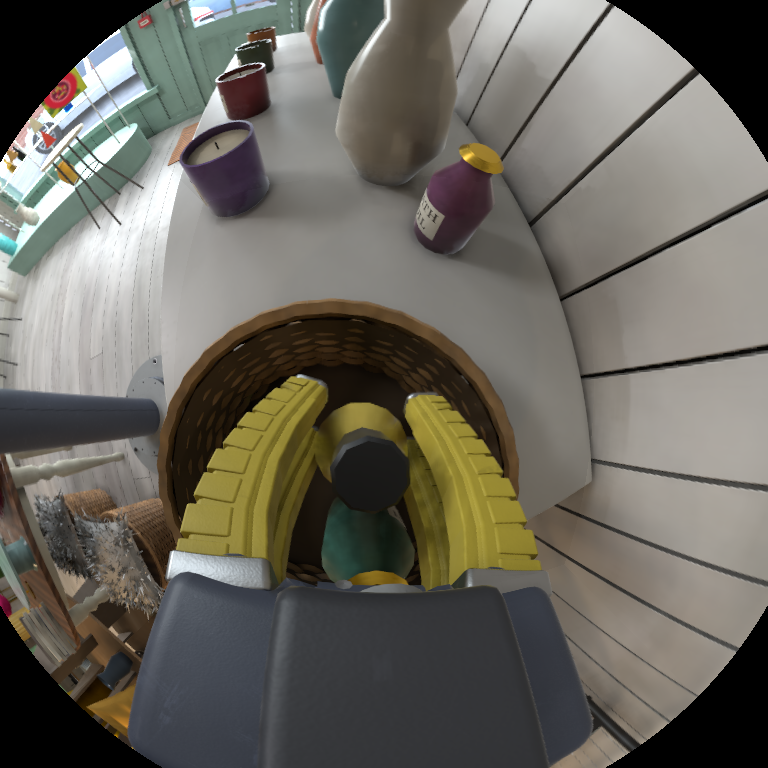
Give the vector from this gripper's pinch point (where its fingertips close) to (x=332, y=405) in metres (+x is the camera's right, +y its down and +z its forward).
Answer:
(-0.032, -0.004, 0.080)

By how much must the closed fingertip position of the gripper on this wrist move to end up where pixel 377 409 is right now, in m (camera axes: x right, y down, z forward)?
(0.008, -0.010, -0.013)

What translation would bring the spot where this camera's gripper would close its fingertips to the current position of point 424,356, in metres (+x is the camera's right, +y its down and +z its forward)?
(0.039, -0.041, 0.032)

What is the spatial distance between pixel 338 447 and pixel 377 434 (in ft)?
0.051

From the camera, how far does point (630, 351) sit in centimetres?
18.8

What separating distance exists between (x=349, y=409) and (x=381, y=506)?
0.059m

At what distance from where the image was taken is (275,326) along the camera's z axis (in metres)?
0.159

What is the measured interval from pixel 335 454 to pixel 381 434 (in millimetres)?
19

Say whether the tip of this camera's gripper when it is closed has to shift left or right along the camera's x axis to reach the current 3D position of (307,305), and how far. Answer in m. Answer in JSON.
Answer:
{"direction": "left", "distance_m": 0.034}

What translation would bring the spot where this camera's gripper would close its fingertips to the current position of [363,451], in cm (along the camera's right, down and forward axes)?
(0.5, -0.2, -6.5)

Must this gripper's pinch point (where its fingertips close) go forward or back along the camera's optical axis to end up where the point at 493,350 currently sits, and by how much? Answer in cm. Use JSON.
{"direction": "forward", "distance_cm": 10.6}

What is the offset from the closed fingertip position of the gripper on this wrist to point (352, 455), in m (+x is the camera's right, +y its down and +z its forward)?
(0.002, 0.000, -0.066)

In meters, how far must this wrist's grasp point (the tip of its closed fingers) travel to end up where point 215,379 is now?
0.106

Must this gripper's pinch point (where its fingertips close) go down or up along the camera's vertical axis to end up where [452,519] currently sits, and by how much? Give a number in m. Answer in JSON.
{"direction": "down", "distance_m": 0.022}

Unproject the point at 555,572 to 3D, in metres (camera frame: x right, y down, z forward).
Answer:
(0.317, 0.349, 0.335)

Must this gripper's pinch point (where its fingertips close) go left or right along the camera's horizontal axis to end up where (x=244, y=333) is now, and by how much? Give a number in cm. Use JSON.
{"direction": "left", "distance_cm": 7.4}

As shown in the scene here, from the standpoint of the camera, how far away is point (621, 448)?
21.4cm

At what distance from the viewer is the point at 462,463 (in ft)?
0.304

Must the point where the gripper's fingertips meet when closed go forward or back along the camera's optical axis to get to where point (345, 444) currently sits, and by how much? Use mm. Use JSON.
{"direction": "back", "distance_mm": 64}

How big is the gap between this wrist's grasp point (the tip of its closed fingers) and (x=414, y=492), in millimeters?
48
